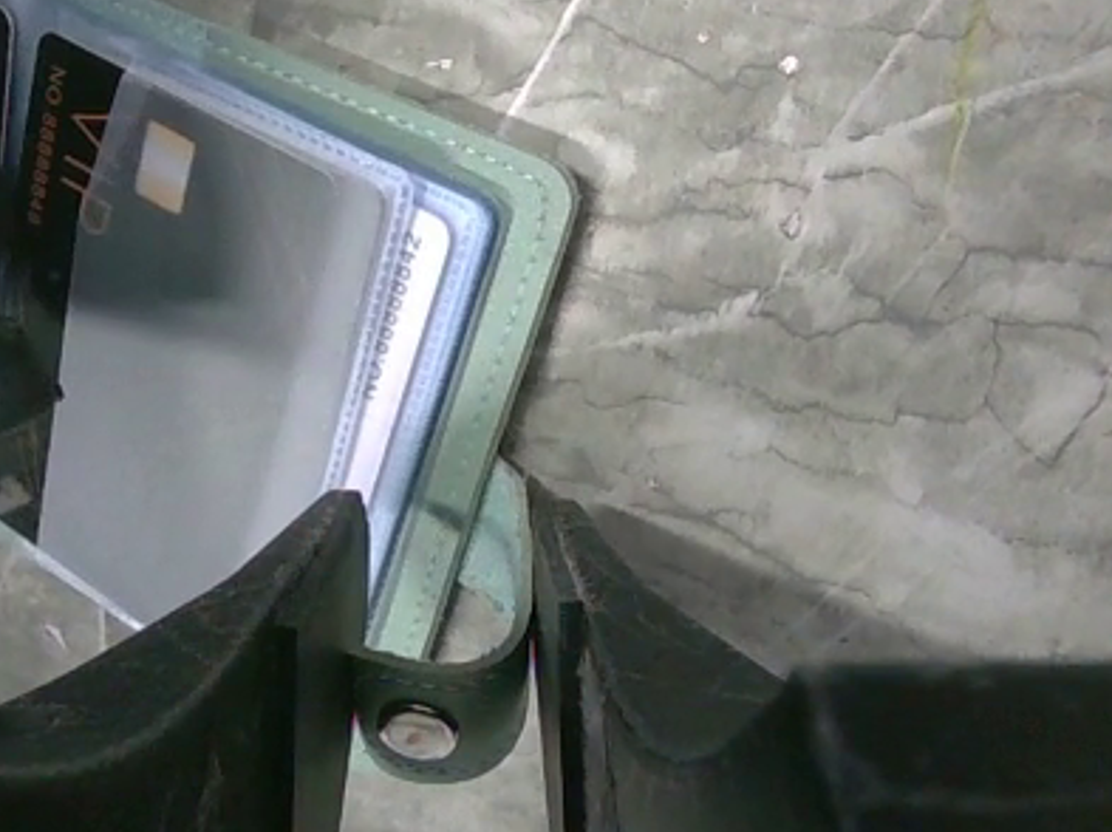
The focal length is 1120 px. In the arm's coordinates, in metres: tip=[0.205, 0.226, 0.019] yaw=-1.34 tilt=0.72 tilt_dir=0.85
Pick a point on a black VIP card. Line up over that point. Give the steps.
Black VIP card: pixel (77, 80)
Going straight down, the gripper lands at: (487, 493)
Offset right in the image ≈ -0.065 m
Offset up in the image ≈ 0.053 m
Image right, in the arm's axes = (cos(yaw), sin(yaw)) = (cos(-1.34), sin(-1.34)) = (0.229, -0.973)
Image up, in the arm's axes = (-sin(yaw), cos(yaw)) = (0.973, 0.229)
Move = offset right × image right + offset up × image up = -0.065 × (0.229, -0.973) + 0.053 × (0.973, 0.229) = (0.037, 0.075) m
Goal = tip + move = (0.205, 0.226) + (0.037, 0.075) = (0.242, 0.301) m
Length of the move = √(0.037² + 0.075²) = 0.084 m
Lined up already (within 0.02 m)? 0.084 ≥ 0.02, so no
